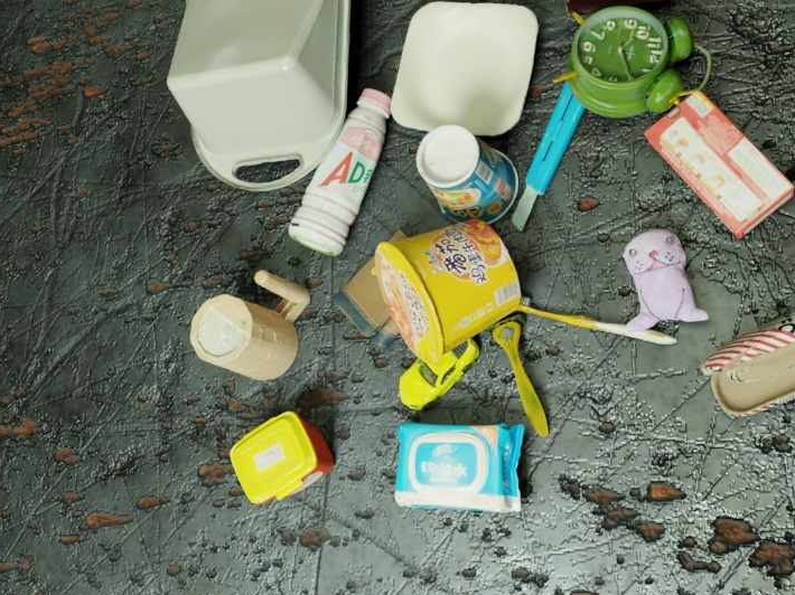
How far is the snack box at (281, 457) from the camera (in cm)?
112.6
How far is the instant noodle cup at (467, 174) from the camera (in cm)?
112.3
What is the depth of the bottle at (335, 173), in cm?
119.9
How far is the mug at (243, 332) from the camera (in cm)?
116.6
